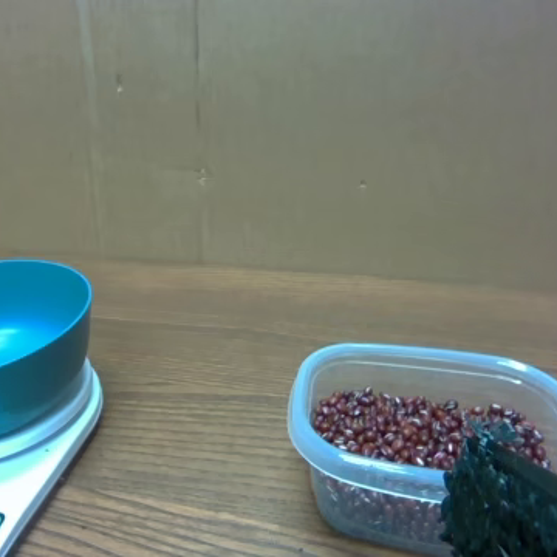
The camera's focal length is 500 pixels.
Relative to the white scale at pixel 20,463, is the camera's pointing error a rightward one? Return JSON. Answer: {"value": "yes"}
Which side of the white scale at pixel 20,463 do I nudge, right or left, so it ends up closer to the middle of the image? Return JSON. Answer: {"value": "left"}
